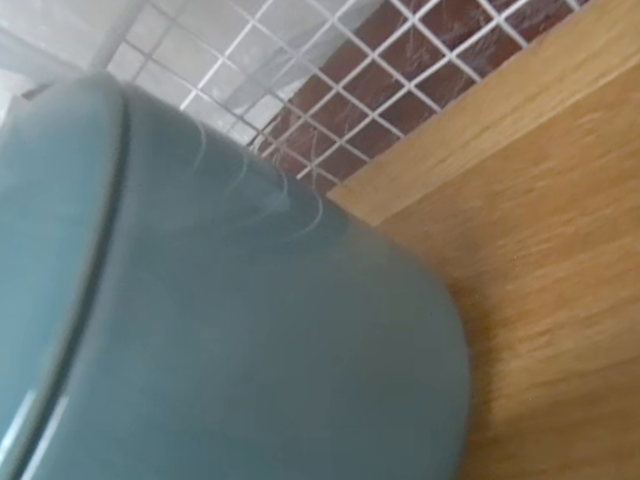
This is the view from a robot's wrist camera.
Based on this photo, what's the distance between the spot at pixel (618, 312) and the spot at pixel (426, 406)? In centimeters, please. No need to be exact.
4 cm or so.
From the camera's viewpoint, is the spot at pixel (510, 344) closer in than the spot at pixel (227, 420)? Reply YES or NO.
NO.
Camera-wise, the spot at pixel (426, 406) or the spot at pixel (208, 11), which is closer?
The spot at pixel (426, 406) is closer to the camera.
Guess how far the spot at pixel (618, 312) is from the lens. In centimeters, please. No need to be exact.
Its depth is about 9 cm.
